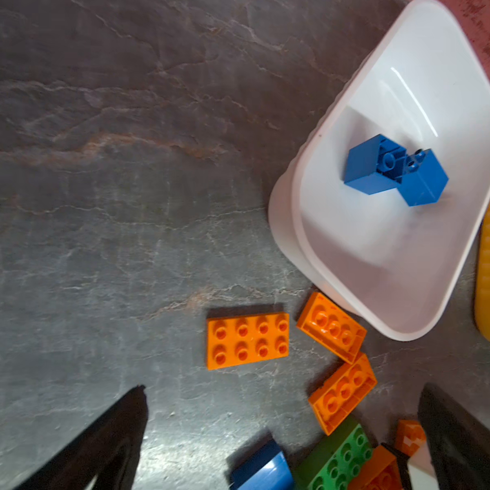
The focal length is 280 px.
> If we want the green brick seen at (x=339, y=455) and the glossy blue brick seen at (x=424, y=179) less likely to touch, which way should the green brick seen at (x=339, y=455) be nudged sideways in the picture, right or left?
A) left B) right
A) left
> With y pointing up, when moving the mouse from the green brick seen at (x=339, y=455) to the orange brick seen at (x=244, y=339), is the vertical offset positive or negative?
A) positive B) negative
A) positive
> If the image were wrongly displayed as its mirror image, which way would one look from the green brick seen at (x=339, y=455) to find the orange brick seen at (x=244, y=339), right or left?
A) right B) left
A) right
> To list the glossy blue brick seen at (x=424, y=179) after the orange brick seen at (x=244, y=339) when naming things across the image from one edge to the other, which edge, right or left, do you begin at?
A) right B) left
B) left
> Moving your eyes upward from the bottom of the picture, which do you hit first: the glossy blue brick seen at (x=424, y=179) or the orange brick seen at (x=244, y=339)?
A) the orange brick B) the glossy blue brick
A) the orange brick
